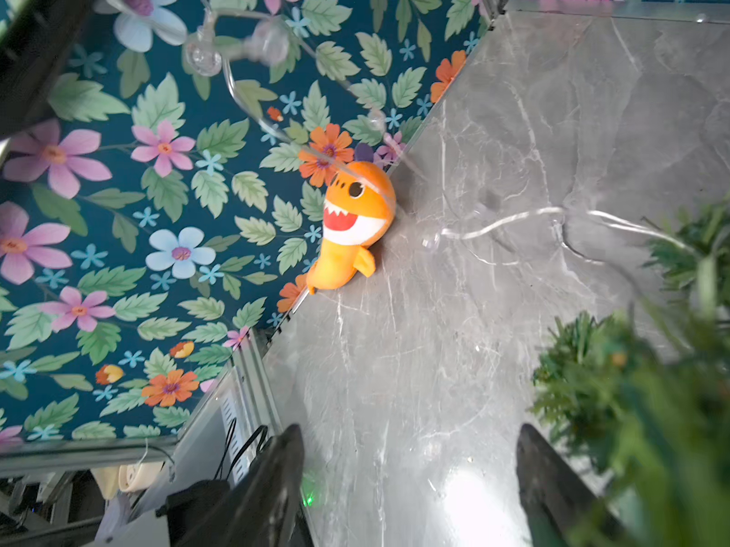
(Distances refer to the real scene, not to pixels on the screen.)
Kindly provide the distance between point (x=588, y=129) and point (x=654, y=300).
roughly 19.4 cm
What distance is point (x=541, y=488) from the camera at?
roughly 7.2 cm
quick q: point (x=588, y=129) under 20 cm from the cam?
nope
